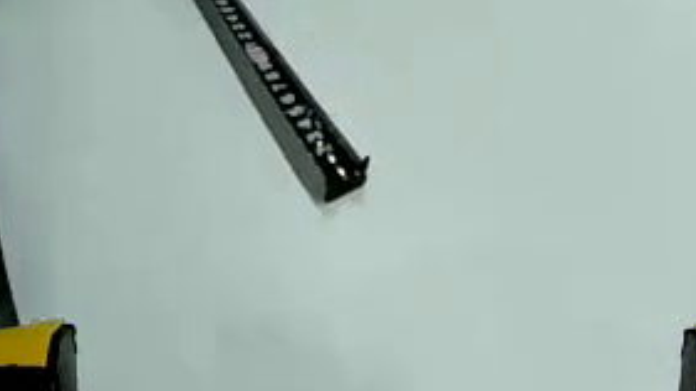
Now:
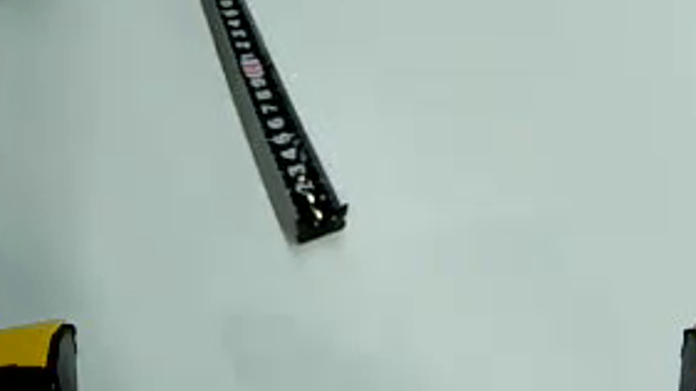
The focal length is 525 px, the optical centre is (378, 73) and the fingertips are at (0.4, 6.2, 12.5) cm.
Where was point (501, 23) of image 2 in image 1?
out of view
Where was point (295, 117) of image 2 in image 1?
[306, 91]
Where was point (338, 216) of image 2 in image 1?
[360, 171]
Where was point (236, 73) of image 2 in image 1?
[241, 59]
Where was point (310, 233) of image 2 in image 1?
[337, 190]
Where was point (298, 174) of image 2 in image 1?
[316, 140]
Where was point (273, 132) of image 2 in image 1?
[287, 106]
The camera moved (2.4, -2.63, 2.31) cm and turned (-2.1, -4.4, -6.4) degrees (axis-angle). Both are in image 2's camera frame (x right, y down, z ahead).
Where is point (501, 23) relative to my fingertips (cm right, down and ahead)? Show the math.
Match in image 1: out of view, so can't triangulate
Depth ~ 34.0 cm
Right of the camera ~ 8.2 cm
Down from the camera ~ -3.3 cm
Offset = (right, down, depth) - fingertips = (8.2, -3.3, 34.0) - (0.4, 6.2, 12.5) = (7.8, -9.5, 21.5) cm
Between the fingers? no
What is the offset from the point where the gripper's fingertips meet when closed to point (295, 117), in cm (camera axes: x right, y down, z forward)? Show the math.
Match in image 1: (306, 91)
Lens distortion: small
With the camera's turn undone = (306, 91) rotated by (2.1, 4.4, 6.4) degrees = (346, 66)
Shift in x = 346 - 295 = 51 px
Pixels from centre = 346 - 378 = -32 px
Depth = (focal length * move right - pixels from centre * move ahead) / shift = (525 * 2.4 - (-32) * 2.31) / 51 = (1260 - (-73.92)) / 51 = 1333.92 / 51 = 26.2 cm
Right of the camera = (x - centre x) * depth / focal length = (295 - 378) * 26.2 / 525 = -4.1 cm
Down from the camera = (y - centre y) * depth / focal length = (117 - 73) * 26.2 / 525 = 2.2 cm
Offset = (right, down, depth) - fingertips = (-4.1, 2.2, 26.2) - (0.4, 6.2, 12.5) = (-4.5, -4.0, 13.7) cm
Between the fingers? no
